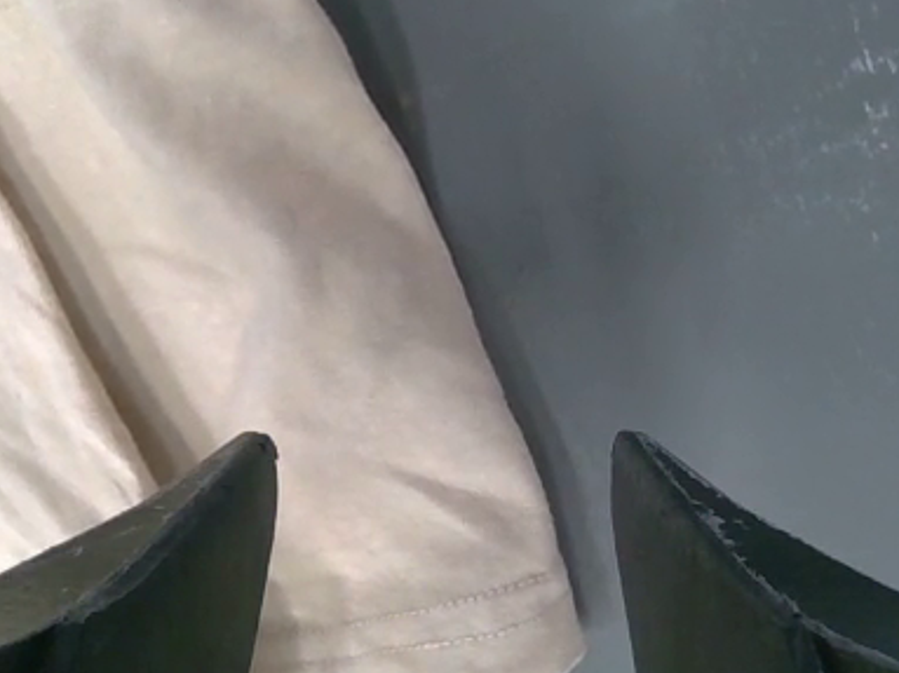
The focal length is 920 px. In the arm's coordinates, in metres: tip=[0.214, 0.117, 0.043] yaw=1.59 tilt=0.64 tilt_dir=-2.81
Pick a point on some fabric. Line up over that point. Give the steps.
Fabric: at (71, 214)
Spot straight below the gripper: (473, 400)
Gap right in the picture ≈ -0.078 m
Gap up in the picture ≈ 0.033 m
Picture right, in the arm's axes = (cos(yaw), sin(yaw)) = (cos(1.59), sin(1.59)) = (-0.019, 1.000)
Picture up, in the arm's axes = (-sin(yaw), cos(yaw)) = (-1.000, -0.019)
Move = gap right × picture right + gap up × picture up = -0.078 × (-0.019, 1.000) + 0.033 × (-1.000, -0.019) = (-0.032, -0.079) m
New position = tip + move = (0.214, 0.117) + (-0.032, -0.079) = (0.182, 0.038) m
Distance to move = √((-0.032)² + (-0.079)²) = 0.085 m
Lined up before moving (within 0.02 m)? 0.085 ≥ 0.02, so no
